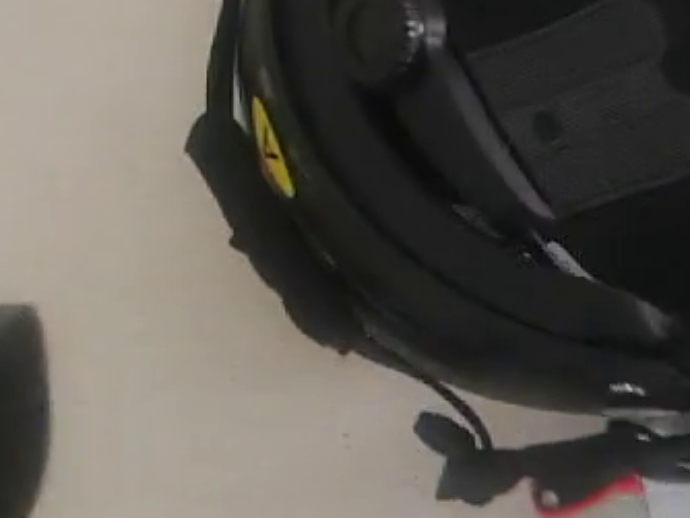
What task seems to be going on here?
Unclear, perhaps handling the black object

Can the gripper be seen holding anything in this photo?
No, not that can be seen

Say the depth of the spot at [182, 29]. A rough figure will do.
The spot at [182, 29] sits about 410 millimetres away.

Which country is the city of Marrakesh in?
Marrakesh is in Morocco.

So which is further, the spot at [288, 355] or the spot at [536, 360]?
That's the spot at [288, 355].

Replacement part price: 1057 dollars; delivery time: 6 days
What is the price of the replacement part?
1057 dollars

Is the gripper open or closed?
Can't tell from this view

